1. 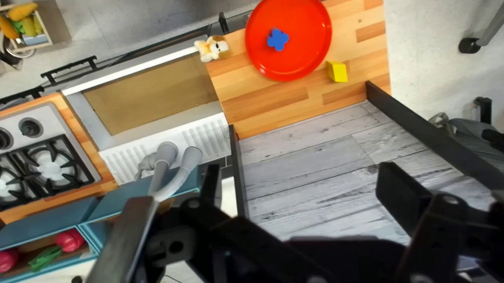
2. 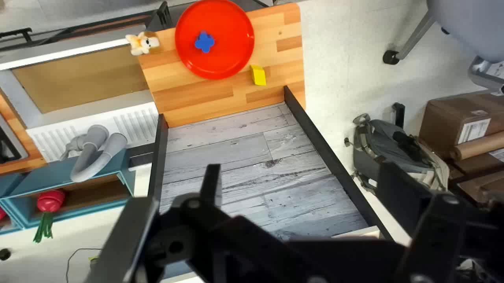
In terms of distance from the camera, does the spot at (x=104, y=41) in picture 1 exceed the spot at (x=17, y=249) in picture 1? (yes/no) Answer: Yes.
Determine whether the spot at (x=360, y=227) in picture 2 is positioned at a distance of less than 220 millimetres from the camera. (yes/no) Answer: No.
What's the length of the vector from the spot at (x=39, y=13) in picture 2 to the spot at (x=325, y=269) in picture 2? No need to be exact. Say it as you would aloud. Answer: One thousand three hundred fifty-seven millimetres.
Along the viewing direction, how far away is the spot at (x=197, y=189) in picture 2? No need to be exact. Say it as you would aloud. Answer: Five hundred fifty-seven millimetres.
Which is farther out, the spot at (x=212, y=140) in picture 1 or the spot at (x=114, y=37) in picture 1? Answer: The spot at (x=114, y=37) in picture 1.
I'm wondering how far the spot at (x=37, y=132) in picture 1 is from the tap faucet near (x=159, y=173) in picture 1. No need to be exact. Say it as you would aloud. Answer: Three hundred four millimetres.
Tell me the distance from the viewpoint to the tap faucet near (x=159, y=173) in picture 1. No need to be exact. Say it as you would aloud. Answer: Five hundred ninety-three millimetres.
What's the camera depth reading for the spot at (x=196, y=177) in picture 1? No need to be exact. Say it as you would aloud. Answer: Six hundred nine millimetres.
